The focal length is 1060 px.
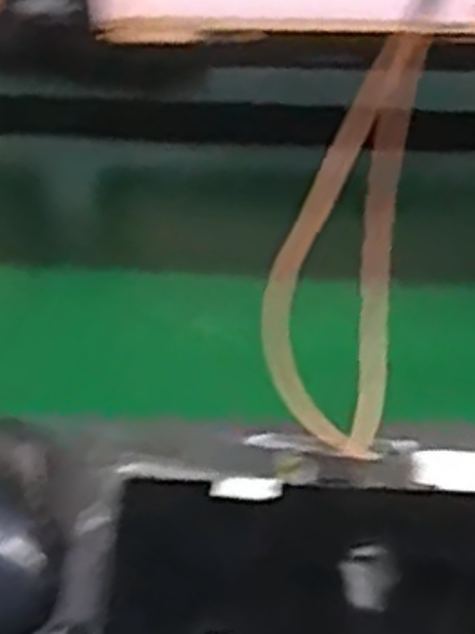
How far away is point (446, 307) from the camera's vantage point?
2.120 ft

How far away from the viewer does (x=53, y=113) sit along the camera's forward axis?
81.5cm

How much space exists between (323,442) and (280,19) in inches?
14.34

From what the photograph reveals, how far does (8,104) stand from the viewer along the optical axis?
806 millimetres

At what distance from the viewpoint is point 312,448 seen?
526mm

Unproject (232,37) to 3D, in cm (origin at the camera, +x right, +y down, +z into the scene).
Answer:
(-0.3, -20.5, 76.4)

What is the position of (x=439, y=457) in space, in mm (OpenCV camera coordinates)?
(98, 67, 517)

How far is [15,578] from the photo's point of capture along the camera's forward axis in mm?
462

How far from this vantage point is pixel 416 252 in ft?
2.671

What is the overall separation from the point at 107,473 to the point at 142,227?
1.295 feet

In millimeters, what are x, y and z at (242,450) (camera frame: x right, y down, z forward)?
(2, 65, 531)

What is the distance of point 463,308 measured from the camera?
646 millimetres

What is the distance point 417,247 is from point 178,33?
24.4cm

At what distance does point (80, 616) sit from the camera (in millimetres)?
452

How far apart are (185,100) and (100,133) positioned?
0.268 ft

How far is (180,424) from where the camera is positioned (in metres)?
0.537
